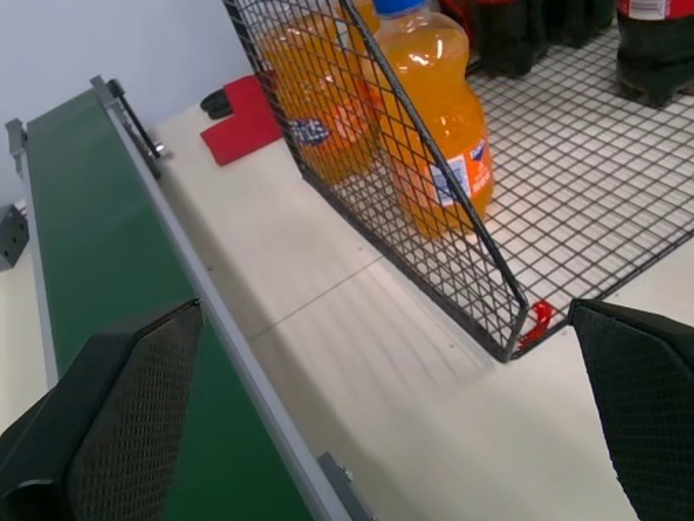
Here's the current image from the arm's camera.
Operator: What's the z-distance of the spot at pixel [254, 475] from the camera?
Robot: 18.4 centimeters
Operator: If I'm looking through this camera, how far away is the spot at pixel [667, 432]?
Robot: 7.4 centimeters
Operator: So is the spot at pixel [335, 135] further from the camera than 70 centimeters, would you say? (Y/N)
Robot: N
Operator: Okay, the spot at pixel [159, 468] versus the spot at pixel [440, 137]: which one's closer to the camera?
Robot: the spot at pixel [159, 468]
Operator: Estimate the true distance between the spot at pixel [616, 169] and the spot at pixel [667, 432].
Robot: 31.7 centimeters
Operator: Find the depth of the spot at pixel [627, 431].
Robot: 8.5 centimeters
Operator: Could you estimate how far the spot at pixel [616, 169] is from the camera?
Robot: 35.1 centimeters
